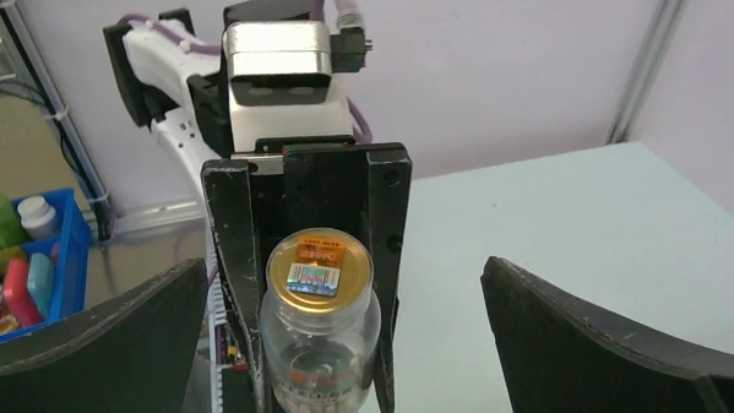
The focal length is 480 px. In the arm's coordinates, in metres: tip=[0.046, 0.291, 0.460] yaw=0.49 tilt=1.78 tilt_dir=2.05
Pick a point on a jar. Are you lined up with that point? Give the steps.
Jar: at (321, 306)
Going straight down, the gripper lands at: (352, 381)
Gap right in the picture ≈ -0.010 m
Gap up in the picture ≈ 0.007 m
Picture right, in the arm's axes = (cos(yaw), sin(yaw)) = (cos(0.49), sin(0.49)) = (0.882, 0.471)
Picture up, in the arm's axes = (-sin(yaw), cos(yaw)) = (-0.471, 0.882)
Move = gap right × picture right + gap up × picture up = -0.010 × (0.882, 0.471) + 0.007 × (-0.471, 0.882) = (-0.012, 0.001) m
Target = tip + move = (0.046, 0.291) + (-0.012, 0.001) = (0.034, 0.292) m
Length of the move = √((-0.012)² + 0.001²) = 0.012 m
Lined up (within 0.02 m)? 0.012 < 0.02, so yes
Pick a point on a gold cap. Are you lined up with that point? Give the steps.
Gold cap: at (357, 264)
Going straight down, the gripper lands at: (352, 381)
Gap right in the picture ≈ 0.003 m
Gap up in the picture ≈ 0.025 m
Picture right, in the arm's axes = (cos(yaw), sin(yaw)) = (cos(0.49), sin(0.49)) = (0.882, 0.471)
Picture up, in the arm's axes = (-sin(yaw), cos(yaw)) = (-0.471, 0.882)
Move = gap right × picture right + gap up × picture up = 0.003 × (0.882, 0.471) + 0.025 × (-0.471, 0.882) = (-0.009, 0.023) m
Target = tip + move = (0.046, 0.291) + (-0.009, 0.023) = (0.037, 0.314) m
Length of the move = √((-0.009)² + 0.023²) = 0.025 m
Lined up (within 0.02 m)? 0.025 ≥ 0.02, so no
